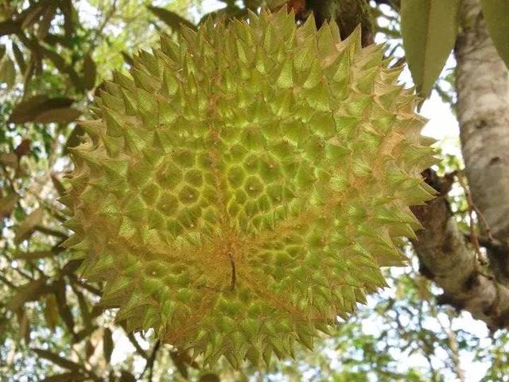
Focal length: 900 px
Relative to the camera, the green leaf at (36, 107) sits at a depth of 157 centimetres.
